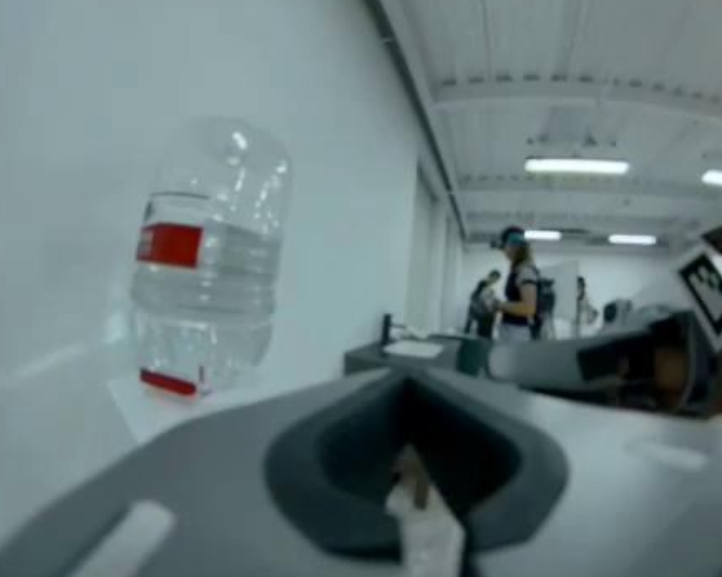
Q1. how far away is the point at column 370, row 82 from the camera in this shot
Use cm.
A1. 114.3 cm, roughly.

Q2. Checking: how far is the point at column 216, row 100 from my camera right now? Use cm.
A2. 51.1 cm or so.

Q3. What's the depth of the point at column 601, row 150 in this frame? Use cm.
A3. The point at column 601, row 150 sits about 173.0 cm away.

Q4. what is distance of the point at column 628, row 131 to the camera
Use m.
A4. Somewhere near 1.314 m.

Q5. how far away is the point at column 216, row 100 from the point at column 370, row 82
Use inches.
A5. About 40.7 in, straight-line.

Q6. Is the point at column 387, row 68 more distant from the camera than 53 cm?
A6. yes

